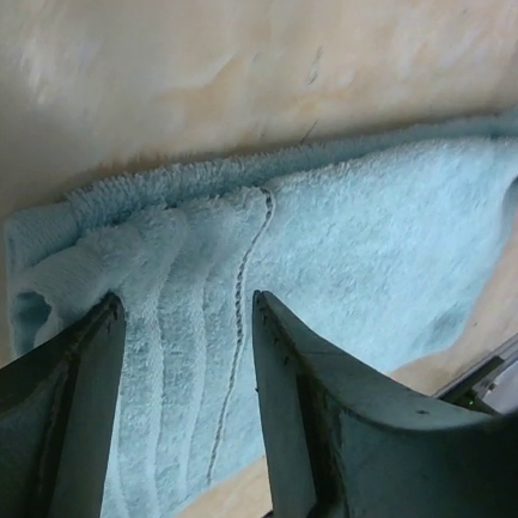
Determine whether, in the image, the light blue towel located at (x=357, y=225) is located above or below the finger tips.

Above.

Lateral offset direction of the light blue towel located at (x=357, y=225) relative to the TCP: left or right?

right

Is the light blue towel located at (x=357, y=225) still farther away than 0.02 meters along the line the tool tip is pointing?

Yes.

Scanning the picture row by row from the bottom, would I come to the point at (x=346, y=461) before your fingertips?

Yes.

